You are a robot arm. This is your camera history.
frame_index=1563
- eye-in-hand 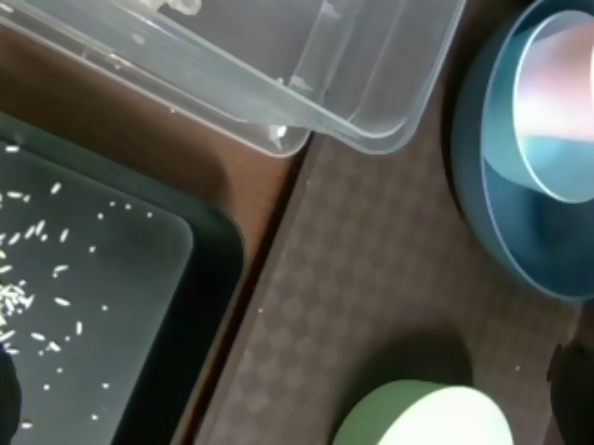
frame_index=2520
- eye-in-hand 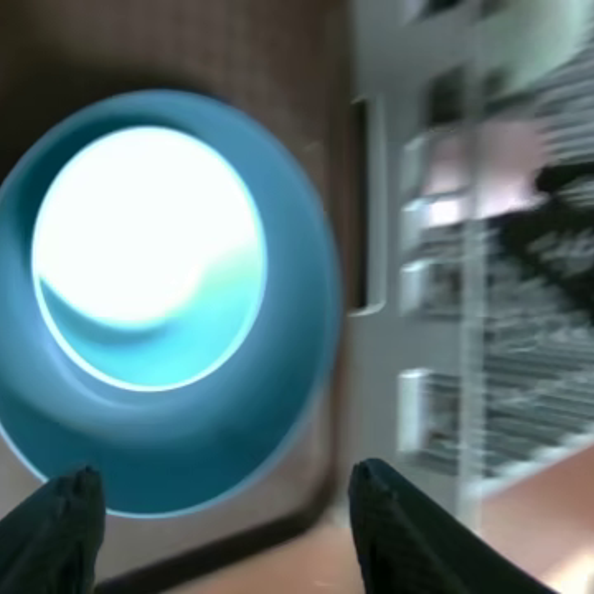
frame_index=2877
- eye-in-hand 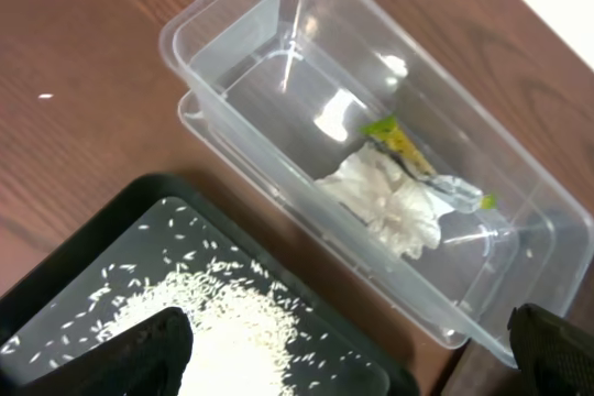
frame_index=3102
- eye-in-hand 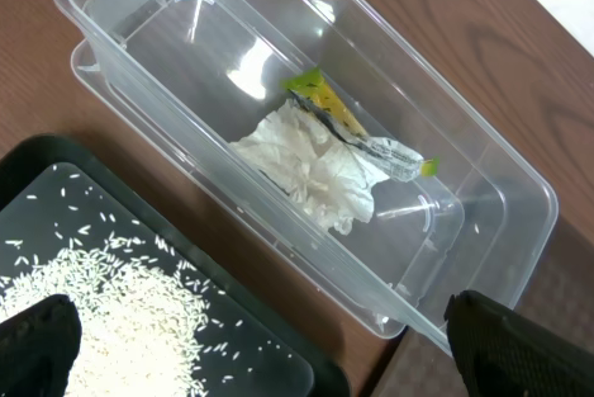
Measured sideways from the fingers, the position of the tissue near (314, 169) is four centimetres right.
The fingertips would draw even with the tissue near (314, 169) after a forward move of twenty centimetres.
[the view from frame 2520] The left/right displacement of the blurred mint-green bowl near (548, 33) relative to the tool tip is twenty-four centimetres right.
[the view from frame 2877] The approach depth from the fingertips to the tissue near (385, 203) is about nineteen centimetres.
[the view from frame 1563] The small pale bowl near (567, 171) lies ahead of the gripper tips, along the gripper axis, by twenty-six centimetres.
